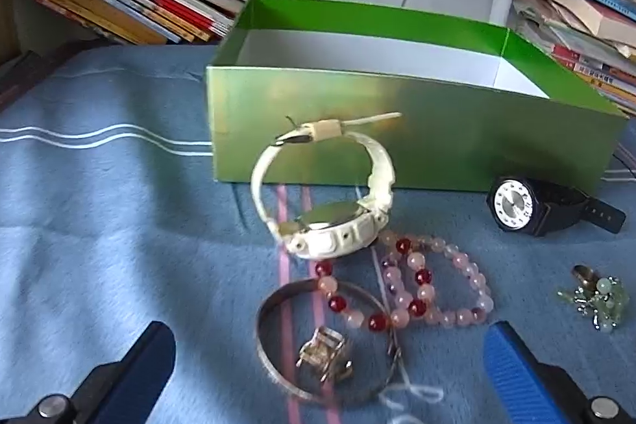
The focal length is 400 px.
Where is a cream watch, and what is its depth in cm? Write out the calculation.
Location: (332, 230)
Opposite edges: (322, 120), (337, 257)
Span in pixels = √((337 - 322)² + (257 - 120)²) = 138 px
True span ≈ 6.0 cm
Depth = focal length · true span / span in pixels = 400 · 6.0 / 138 = 17.4 cm
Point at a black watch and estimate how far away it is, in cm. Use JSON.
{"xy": [534, 206], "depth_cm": 20.2}
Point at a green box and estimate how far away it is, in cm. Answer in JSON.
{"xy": [487, 106], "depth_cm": 20.5}
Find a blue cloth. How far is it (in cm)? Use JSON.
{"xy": [73, 218], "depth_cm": 19.4}
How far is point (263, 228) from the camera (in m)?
0.207
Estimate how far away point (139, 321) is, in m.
0.150
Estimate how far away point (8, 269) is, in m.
0.159
